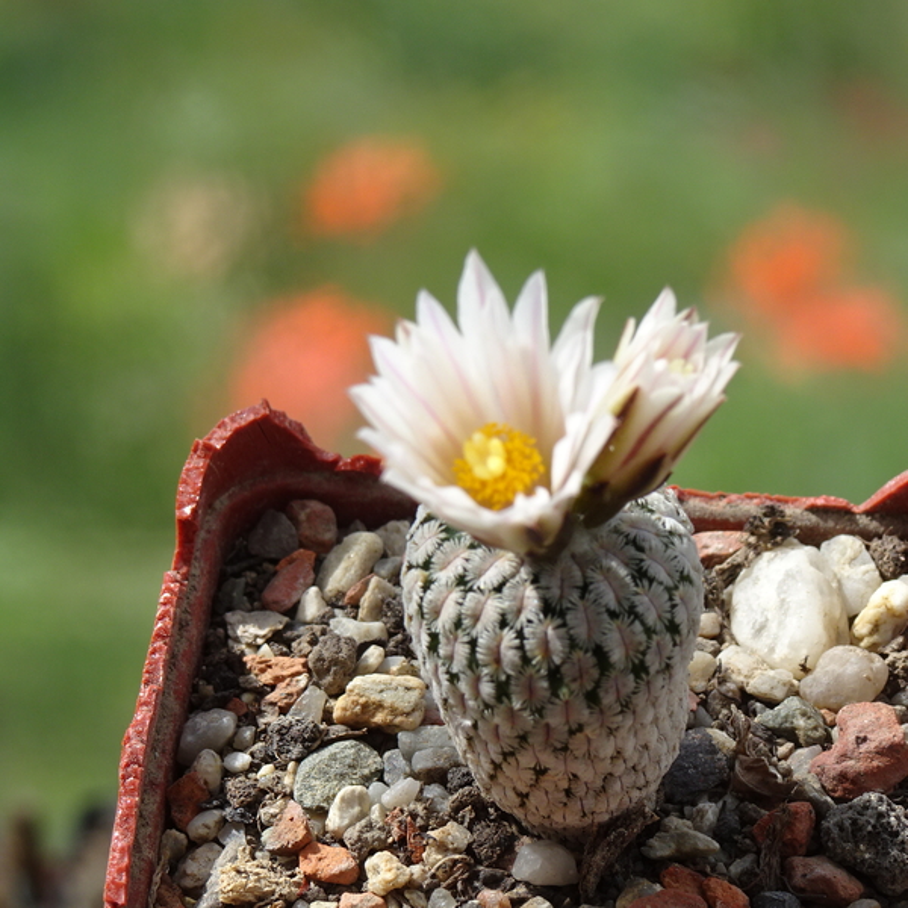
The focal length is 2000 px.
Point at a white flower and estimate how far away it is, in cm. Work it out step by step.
Position in the image: (491, 410)
Edge pixels: (466, 259), (521, 553)
Size in pixels = sqrt((521 - 466)^2 + (553 - 259)^2) = 299 px
True size: about 2.2 cm
Depth = focal length * true size / size in pixels = 2000 * 2.2 / 299 = 14.7 cm
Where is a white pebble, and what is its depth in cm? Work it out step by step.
Position in the image: (789, 607)
Edge pixels: (778, 547), (801, 677)
Size in pixels = sqrt((801 - 778)^2 + (677 - 547)^2) = 132 px
True size: about 1.3 cm
Depth = focal length * true size / size in pixels = 2000 * 1.3 / 132 = 19.7 cm
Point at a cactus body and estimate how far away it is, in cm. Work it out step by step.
Position in the image: (560, 660)
Edge pixels: (575, 527), (575, 836)
Size in pixels = 836 - 527 = 309 px
True size: about 2.5 cm
Depth = focal length * true size / size in pixels = 2000 * 2.5 / 309 = 16.2 cm
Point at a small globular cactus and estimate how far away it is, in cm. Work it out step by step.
Position in the image: (548, 541)
Edge pixels: (525, 286), (580, 836)
Size in pixels = sqrt((580 - 525)^2 + (836 - 286)^2) = 553 px
True size: about 4.3 cm
Depth = focal length * true size / size in pixels = 2000 * 4.3 / 553 = 15.6 cm
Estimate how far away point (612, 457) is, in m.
0.151
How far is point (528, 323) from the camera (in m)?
0.149
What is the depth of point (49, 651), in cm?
24.3
